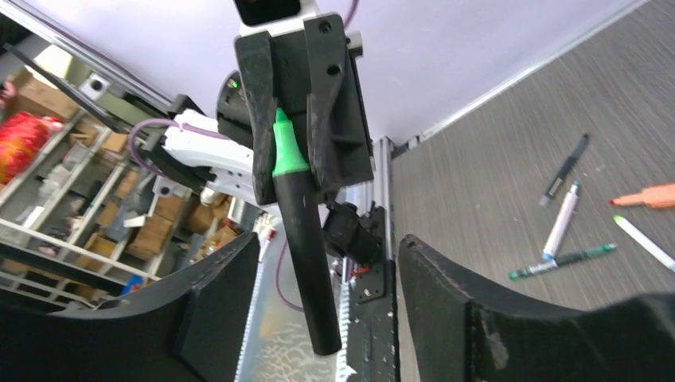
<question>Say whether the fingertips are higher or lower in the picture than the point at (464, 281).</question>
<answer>higher</answer>
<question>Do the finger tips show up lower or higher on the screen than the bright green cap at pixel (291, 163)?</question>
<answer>lower</answer>
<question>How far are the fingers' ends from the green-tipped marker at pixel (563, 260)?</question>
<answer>38.8 cm</answer>
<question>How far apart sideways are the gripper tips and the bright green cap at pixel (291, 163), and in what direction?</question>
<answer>1.3 cm to the left</answer>
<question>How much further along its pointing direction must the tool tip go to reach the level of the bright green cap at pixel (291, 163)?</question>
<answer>1.4 cm</answer>
